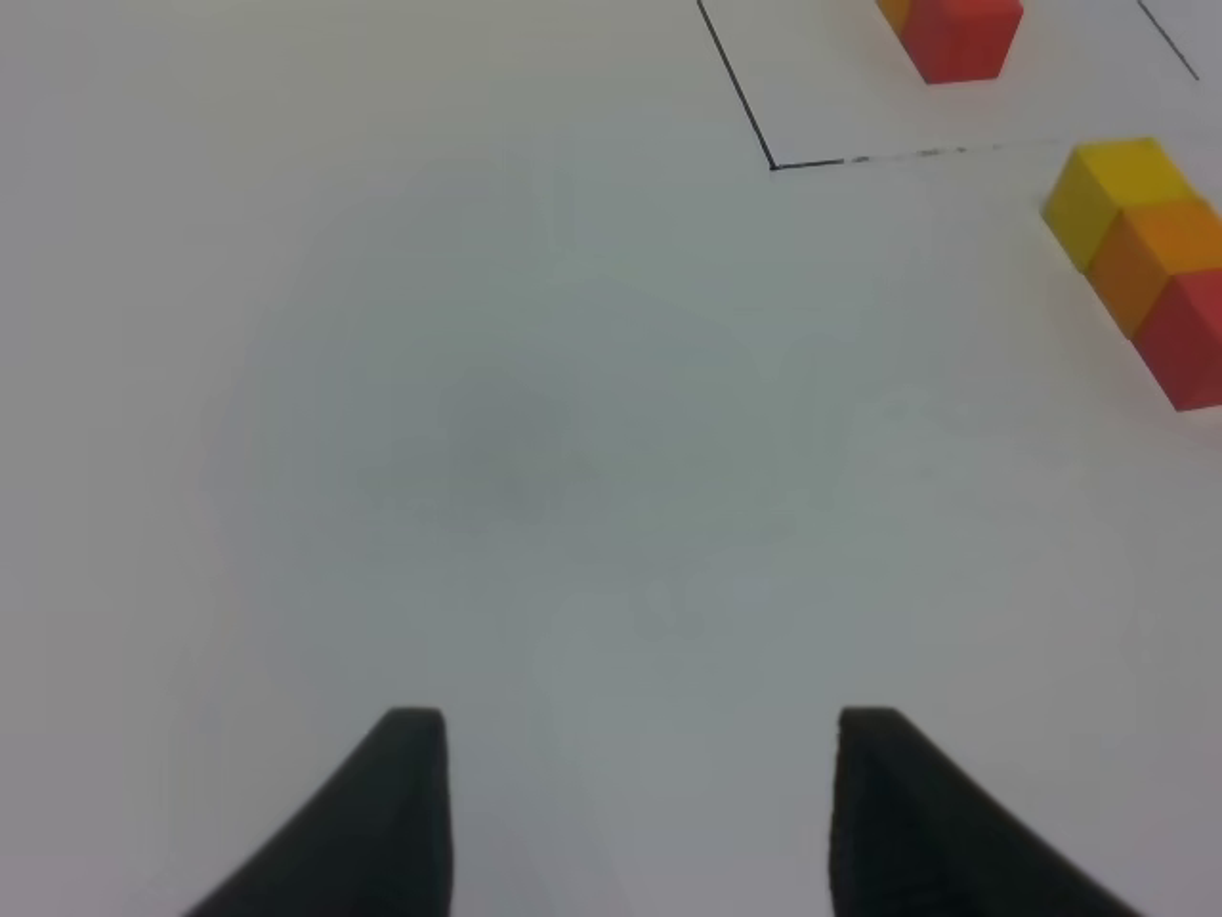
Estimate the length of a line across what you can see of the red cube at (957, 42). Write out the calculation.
True span ≈ 5.4 cm
Endpoints: (904, 42), (1011, 42)
Span in pixels = 1011 - 904 = 107 px
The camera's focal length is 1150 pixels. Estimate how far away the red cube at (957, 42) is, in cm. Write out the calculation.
Distance from the camera = focal length × true span / span in pixels = 1150 × 5.4 / 107 = 58.0 cm
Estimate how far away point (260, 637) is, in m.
0.37
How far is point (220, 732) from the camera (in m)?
0.35
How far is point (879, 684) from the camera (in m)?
0.38
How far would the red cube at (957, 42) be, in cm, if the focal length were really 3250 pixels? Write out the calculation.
Distance from the camera = focal length × true span / span in pixels = 3250 × 5.4 / 107 = 164.0 cm
